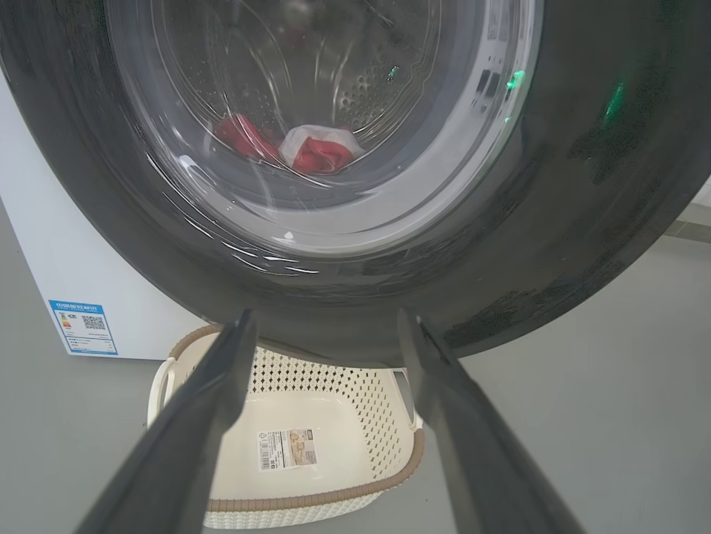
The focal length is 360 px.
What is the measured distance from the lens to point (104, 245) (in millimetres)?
393

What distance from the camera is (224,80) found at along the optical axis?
390 mm

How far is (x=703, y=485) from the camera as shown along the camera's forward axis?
0.61 m

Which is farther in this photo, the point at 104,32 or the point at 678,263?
the point at 678,263

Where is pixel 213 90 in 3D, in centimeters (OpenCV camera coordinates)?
(-15.3, -19.2, 39.0)

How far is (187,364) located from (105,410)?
173 mm

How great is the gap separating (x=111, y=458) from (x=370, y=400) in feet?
1.17

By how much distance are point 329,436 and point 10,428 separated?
0.43 m

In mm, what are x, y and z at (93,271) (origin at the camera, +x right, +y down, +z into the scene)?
(-318, 6, 416)

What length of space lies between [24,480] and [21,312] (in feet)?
0.99

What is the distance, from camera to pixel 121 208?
1.055 feet

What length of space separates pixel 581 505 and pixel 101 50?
0.81m

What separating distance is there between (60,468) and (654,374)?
3.657 feet

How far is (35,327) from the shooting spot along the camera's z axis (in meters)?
0.54

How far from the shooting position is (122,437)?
1.474 ft

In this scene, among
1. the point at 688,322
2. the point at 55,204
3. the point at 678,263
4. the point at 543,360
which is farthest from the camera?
the point at 678,263

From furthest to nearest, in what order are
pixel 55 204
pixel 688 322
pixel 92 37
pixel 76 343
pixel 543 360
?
pixel 688 322 → pixel 543 360 → pixel 76 343 → pixel 55 204 → pixel 92 37

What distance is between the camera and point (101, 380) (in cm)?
50.4

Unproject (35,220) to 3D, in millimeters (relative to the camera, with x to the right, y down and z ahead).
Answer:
(-350, -52, 366)

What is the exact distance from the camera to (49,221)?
370 mm

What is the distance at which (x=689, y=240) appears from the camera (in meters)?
1.58

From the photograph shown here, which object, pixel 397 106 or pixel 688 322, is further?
pixel 688 322

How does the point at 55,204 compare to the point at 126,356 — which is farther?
the point at 126,356
